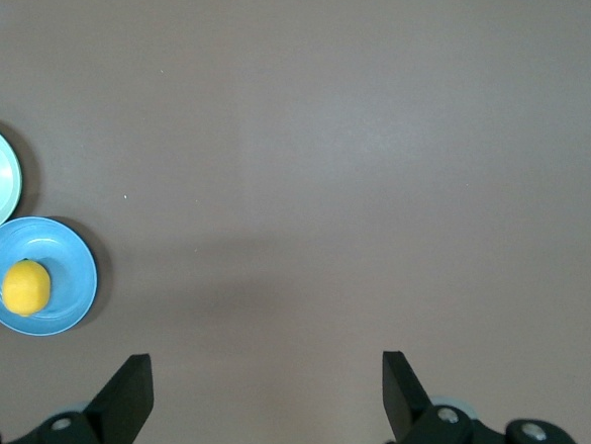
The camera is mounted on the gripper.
Is it the case that pixel [432, 436] is closer to the camera than pixel [313, 92]? Reply YES or NO.
Answer: YES
How far is pixel [274, 145] from me, looking through this camera in inches?
Answer: 24.7 inches
Depth to pixel [490, 46], please. (in inches)
Answer: 24.0 inches
I want to know how far pixel [358, 372] is from the camera. (in inches)
Answer: 26.4 inches
Estimate the distance from the camera to pixel [356, 215]. (in inches)
Answer: 25.2 inches
What's the distance from my viewpoint to pixel [149, 61] in inches?
Answer: 24.2 inches
